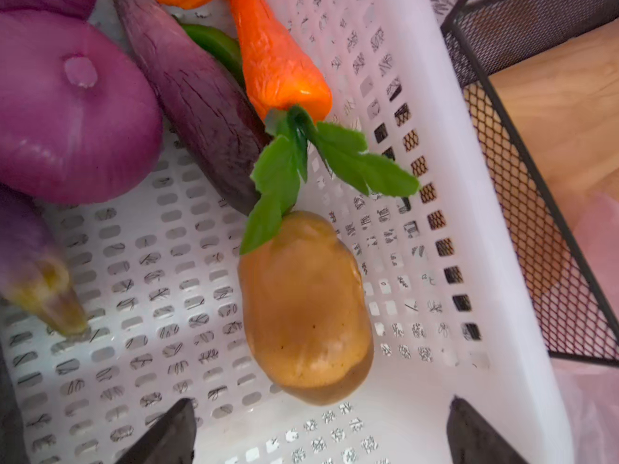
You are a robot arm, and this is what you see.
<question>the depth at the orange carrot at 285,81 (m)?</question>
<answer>0.137 m</answer>
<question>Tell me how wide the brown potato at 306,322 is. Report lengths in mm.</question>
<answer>56 mm</answer>
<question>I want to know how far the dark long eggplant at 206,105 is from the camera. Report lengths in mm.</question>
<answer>151 mm</answer>
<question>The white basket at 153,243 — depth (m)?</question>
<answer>0.172 m</answer>
